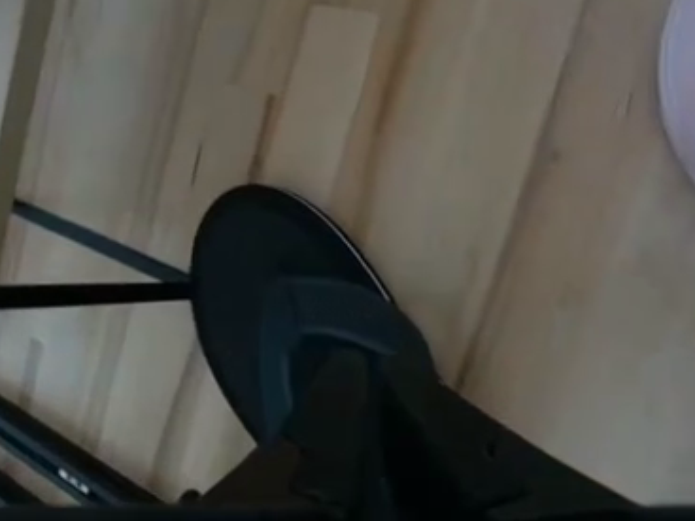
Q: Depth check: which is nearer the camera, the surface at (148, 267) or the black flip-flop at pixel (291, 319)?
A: The black flip-flop at pixel (291, 319) is in front.
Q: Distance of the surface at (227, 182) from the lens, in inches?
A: The surface at (227, 182) sits about 13.9 inches away.
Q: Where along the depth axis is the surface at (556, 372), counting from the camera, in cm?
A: Around 27.9 centimetres.
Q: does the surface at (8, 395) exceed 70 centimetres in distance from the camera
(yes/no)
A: No.
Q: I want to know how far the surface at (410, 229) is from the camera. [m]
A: Looks like 0.308 metres.
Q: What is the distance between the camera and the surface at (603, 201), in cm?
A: Roughly 27.2 centimetres from the viewpoint.
